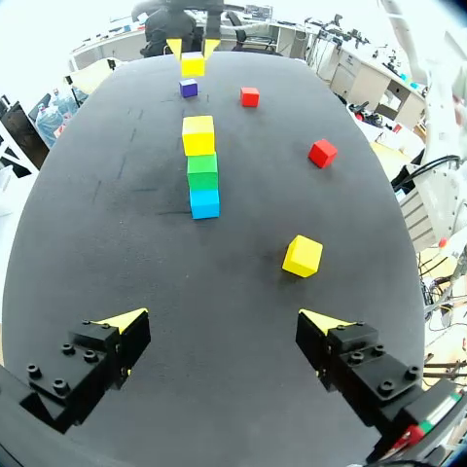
A point one quarter of the way from the red cube seen at [322, 155] toward the blue cube seen at [203, 199] lies on which side of the red cube seen at [322, 155], right or left?
(1) left (2) right
(1)
If the green cube seen at [200, 165] were pushed straight toward the yellow cube seen at [303, 258], which way would it move from the camera's view, left or right?
(1) right (2) left
(1)
From the viewpoint of someone looking back toward the camera, is the red cube seen at [322, 155] left of the green cube seen at [200, 165]?
(1) yes (2) no
(1)
If a gradient fades the image to black at its top edge, which of the yellow cube seen at [303, 258] or the green cube seen at [200, 165] would be dimmed more?
(1) the green cube (2) the yellow cube
(1)
With the camera turned upside down around its lens axis, which side of the yellow cube seen at [303, 258] would the blue cube seen at [203, 199] be on, left or right?
(1) left (2) right
(2)
